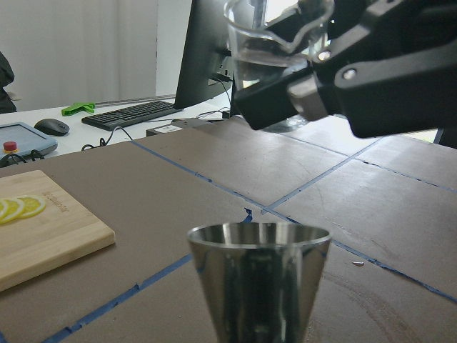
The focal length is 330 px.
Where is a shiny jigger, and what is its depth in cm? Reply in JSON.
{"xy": [259, 271], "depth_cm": 9.1}
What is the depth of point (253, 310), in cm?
9.4
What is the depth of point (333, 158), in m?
0.845
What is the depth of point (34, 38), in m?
2.264
